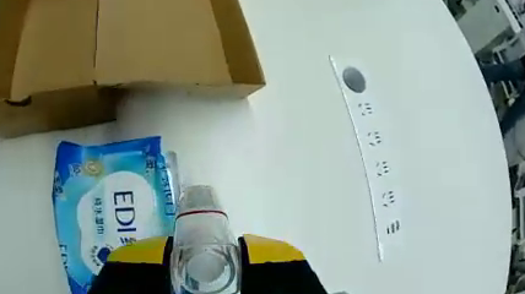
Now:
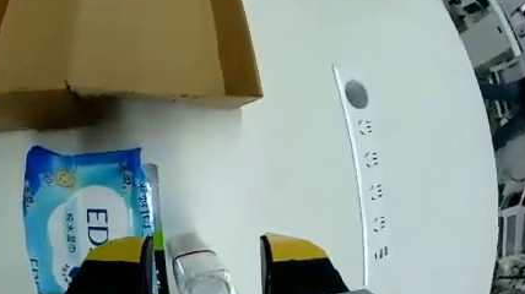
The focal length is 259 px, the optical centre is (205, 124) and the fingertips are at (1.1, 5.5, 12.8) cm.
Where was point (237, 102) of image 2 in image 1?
[244, 91]
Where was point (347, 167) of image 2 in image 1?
[350, 146]
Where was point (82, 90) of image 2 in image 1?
[108, 81]
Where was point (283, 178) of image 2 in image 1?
[292, 159]
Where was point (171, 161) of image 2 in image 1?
[188, 147]
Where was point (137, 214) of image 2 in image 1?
[161, 194]
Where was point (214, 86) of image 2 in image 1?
[222, 75]
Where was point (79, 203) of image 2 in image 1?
[106, 188]
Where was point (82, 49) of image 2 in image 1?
[105, 51]
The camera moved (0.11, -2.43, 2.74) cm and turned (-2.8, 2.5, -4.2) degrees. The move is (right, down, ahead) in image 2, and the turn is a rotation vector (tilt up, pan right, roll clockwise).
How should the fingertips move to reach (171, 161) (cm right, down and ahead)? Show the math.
In image 1: (188, 147)
Lens distortion: small
Without the rotation = (188, 147) rotated by (2.8, -2.5, 4.2) degrees = (176, 133)
Shift in y = 133 − 161 = -28 px
Pixels from centre = 133 − 124 = 9 px
Depth = (focal length × move down − pixels from centre × move ahead) / shift = (259 × (-2.43) − 9 × 2.74) / (-28) = (-629.37 − 24.66) / (-28) = -654.03 / (-28) = 23.4 cm
Right of the camera = (x − centre x) × depth / focal length = (171 − 205) × 23.4 / 259 = -3.1 cm
Down from the camera = (y − centre y) × depth / focal length = (161 − 124) × 23.4 / 259 = 3.3 cm
From the fingertips = (right, down, depth) − fingertips = (-3.1, 3.3, 23.4) − (1.1, 5.5, 12.8) = (-4.2, -2.2, 10.6) cm
Between the fingers? no
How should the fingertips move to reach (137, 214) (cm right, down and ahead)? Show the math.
In image 1: (161, 194)
Lens distortion: too large to triangulate
Depth ≈ 18.8 cm
Right of the camera ≈ -5.3 cm
Down from the camera ≈ 7.1 cm
From the fingertips = (right, down, depth) − fingertips = (-5.3, 7.1, 18.8) − (1.1, 5.5, 12.8) = (-6.4, 1.6, 6.0) cm
Between the fingers? no
